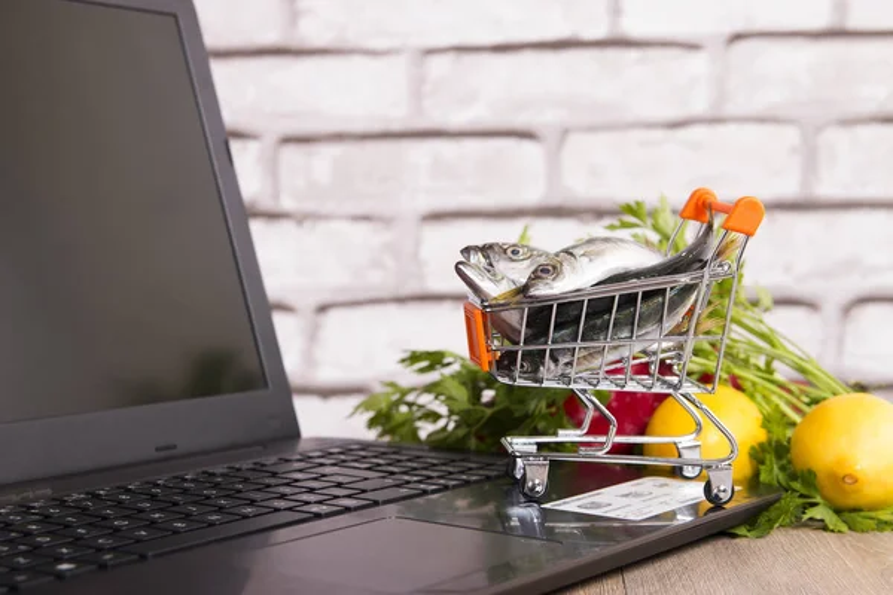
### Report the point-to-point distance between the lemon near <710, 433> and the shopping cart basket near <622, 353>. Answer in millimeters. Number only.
128

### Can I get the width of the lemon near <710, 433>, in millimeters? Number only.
63

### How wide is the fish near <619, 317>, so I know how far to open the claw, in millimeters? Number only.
35

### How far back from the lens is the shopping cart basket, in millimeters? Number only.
756

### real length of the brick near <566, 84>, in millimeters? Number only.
209

